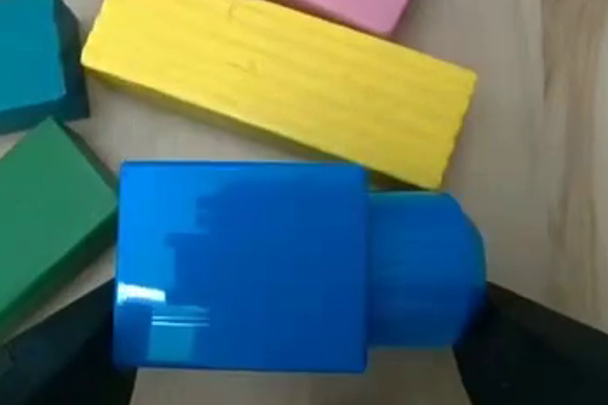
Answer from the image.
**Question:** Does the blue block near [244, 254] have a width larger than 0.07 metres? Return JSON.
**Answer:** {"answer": false}

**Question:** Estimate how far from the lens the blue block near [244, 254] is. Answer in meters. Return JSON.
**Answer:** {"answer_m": 0.081}

